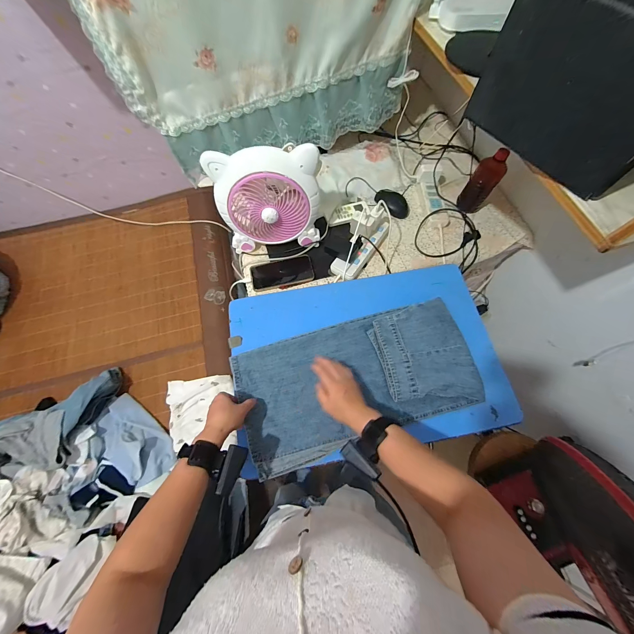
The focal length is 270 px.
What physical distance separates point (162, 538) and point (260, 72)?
0.857 metres

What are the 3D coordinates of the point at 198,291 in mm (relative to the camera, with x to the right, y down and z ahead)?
(-459, -99, 1035)

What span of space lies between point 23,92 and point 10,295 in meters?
0.686

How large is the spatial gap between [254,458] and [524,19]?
2.569 ft

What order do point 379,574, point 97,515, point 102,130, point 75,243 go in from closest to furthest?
1. point 379,574
2. point 97,515
3. point 102,130
4. point 75,243

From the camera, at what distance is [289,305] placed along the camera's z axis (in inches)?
26.68

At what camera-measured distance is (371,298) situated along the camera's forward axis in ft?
2.274

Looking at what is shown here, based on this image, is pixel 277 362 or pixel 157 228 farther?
pixel 157 228

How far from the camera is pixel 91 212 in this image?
45.19 inches

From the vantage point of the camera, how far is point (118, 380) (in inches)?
35.30

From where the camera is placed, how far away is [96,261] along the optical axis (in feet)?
3.548

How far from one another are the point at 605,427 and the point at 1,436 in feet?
5.306

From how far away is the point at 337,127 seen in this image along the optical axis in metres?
0.755

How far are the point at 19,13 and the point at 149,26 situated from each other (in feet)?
1.631

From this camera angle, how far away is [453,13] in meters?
0.551

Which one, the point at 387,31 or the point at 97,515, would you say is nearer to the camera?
the point at 387,31

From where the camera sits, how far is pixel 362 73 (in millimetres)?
651

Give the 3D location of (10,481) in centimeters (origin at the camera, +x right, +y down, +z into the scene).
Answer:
(-80.7, 43.4, 70.4)

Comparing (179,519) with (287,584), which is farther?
(179,519)

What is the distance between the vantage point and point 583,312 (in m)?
0.674

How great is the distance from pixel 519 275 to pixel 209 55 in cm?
98.4

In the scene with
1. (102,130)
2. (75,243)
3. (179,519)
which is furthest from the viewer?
(75,243)

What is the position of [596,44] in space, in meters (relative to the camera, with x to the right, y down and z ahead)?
(0.332, -0.323, 0.316)
